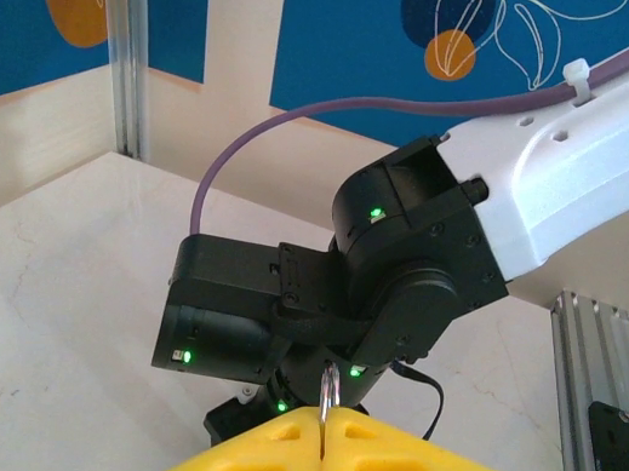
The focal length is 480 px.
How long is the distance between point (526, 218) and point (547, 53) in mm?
459

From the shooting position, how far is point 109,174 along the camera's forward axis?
2.338 ft

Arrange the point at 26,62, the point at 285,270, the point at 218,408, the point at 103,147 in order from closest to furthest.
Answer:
the point at 285,270 → the point at 218,408 → the point at 26,62 → the point at 103,147

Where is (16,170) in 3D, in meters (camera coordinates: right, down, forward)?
(-0.392, -0.086, 0.628)

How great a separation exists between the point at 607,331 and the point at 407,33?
1.533ft

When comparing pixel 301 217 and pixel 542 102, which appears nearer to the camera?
pixel 542 102

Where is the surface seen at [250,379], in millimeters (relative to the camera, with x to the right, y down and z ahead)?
(-32, 73, 237)

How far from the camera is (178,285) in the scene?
0.210 meters

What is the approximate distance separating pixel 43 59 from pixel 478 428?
0.673 m

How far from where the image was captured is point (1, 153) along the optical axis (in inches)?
23.56

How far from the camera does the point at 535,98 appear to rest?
0.679ft

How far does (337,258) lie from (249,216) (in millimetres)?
449

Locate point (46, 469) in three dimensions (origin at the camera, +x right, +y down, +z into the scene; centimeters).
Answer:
(-20.4, 17.8, 35.3)

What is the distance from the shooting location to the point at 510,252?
0.654ft

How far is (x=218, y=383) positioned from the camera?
0.446 metres

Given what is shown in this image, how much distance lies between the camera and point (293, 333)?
220 millimetres

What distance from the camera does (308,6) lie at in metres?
0.628

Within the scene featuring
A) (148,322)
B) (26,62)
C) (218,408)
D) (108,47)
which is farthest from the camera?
(108,47)

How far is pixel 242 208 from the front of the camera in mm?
703

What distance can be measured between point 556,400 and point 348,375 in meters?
0.383

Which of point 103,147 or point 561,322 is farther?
point 103,147

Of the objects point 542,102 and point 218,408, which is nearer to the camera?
point 542,102

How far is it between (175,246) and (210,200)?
0.126 metres
